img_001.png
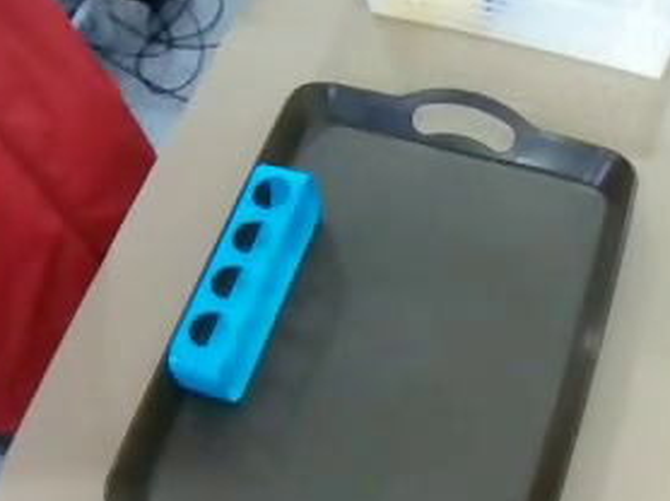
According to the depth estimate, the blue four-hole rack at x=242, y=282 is 23.9 inches from the camera.
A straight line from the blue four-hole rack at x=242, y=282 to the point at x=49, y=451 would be 7.4 inches long.
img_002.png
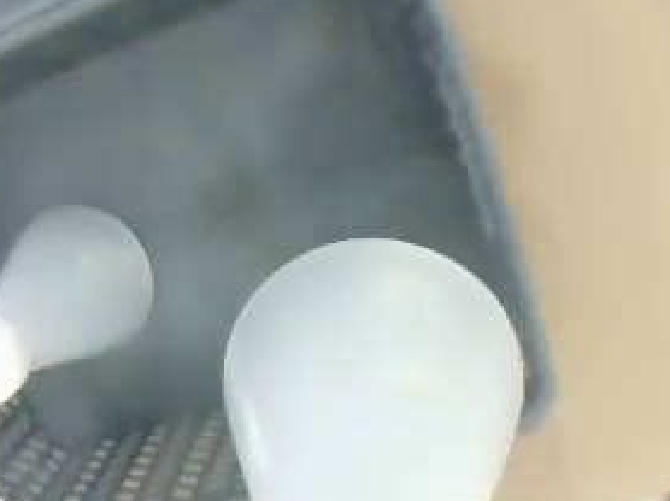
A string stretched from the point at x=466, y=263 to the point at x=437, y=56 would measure 5.3 inches.
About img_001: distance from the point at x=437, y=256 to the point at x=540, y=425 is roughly 5.9 inches
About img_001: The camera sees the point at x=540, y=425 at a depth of 22.8 inches.
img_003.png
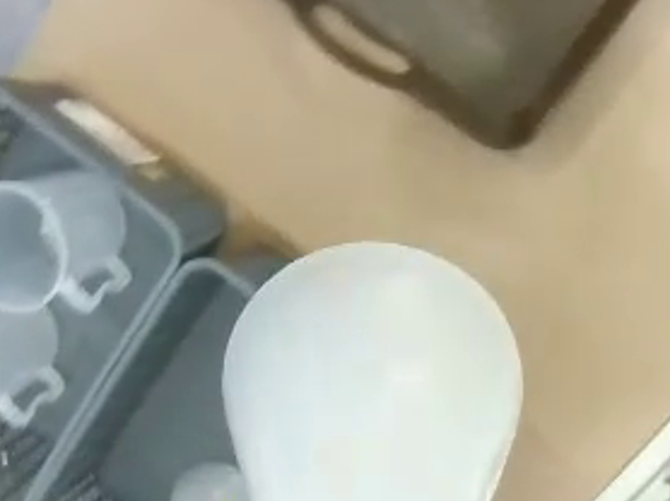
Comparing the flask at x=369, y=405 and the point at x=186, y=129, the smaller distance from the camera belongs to the flask at x=369, y=405.
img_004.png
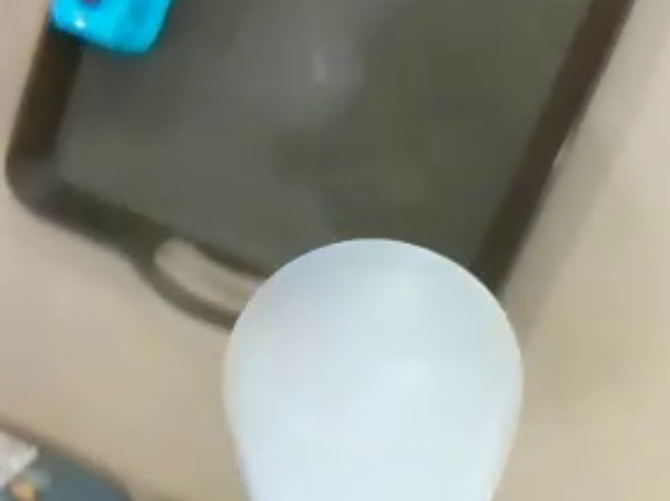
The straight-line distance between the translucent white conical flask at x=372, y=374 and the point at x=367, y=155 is 11.7 inches.
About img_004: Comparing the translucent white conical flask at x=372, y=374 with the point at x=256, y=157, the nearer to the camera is the translucent white conical flask at x=372, y=374.
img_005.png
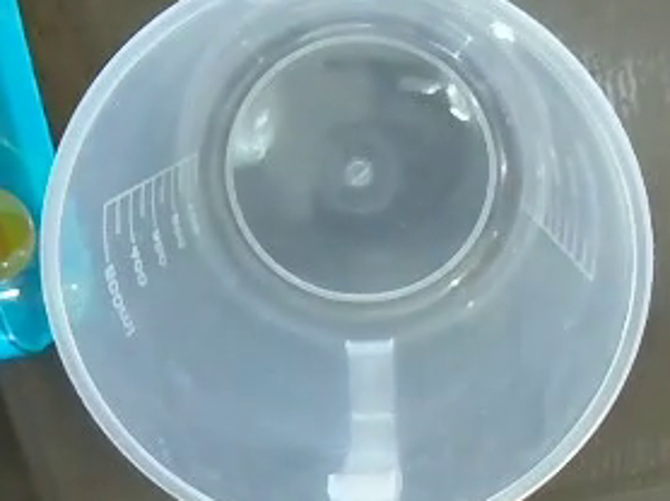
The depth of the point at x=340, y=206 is 9.6 inches.
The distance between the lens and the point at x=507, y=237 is 9.3 inches.
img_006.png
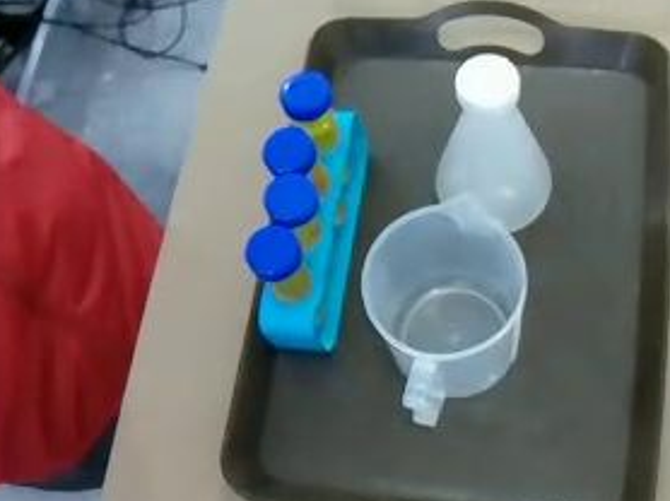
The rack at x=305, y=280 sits 22.5 inches from the camera.
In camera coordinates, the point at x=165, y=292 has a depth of 26.0 inches.
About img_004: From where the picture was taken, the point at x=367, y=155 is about 18.8 inches away.
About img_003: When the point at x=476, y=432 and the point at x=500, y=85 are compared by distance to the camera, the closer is the point at x=476, y=432.
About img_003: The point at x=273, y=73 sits 26.0 inches from the camera.
